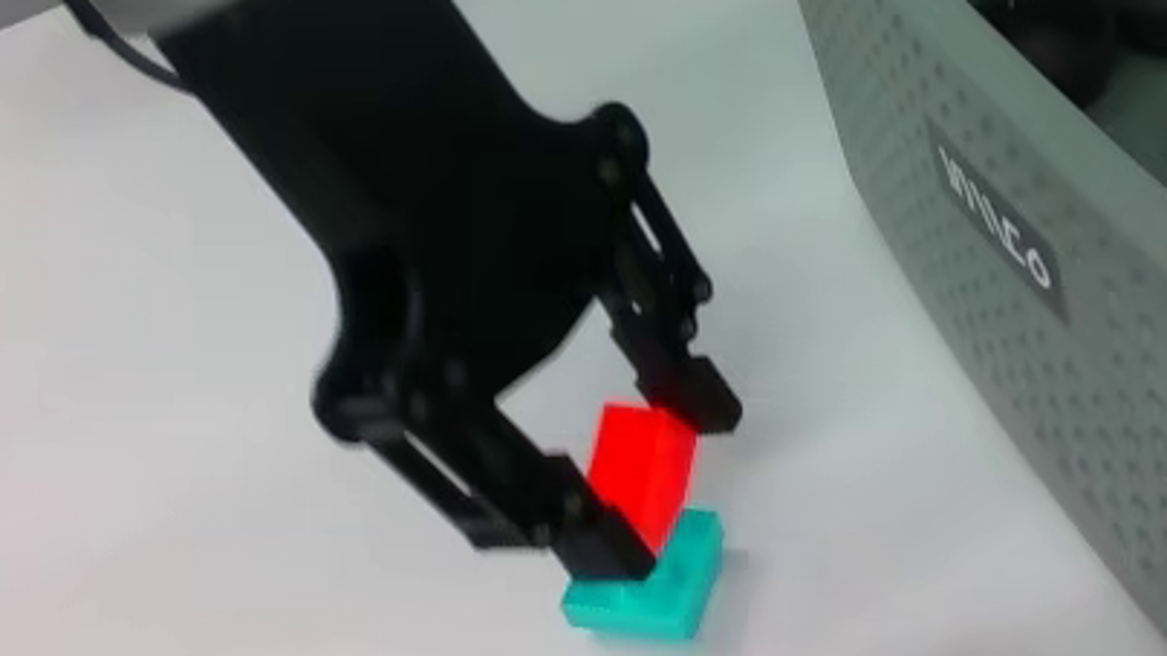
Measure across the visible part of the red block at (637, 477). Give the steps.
Real span ≈ 2.5 cm
Edge pixels: (628, 520), (654, 405)
Span in pixels = √((654 − 628)² + (520 − 405)²) = 118 px
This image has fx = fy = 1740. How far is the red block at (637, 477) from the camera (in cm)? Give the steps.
Depth = focal length × real span ÷ span in pixels = 1740 × 2.5 ÷ 118 = 36.9 cm
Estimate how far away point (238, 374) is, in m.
0.517
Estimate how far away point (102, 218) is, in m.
0.593
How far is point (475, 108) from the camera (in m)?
0.317
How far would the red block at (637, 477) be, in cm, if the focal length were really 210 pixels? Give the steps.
Depth = focal length × real span ÷ span in pixels = 210 × 2.5 ÷ 118 = 4.4 cm
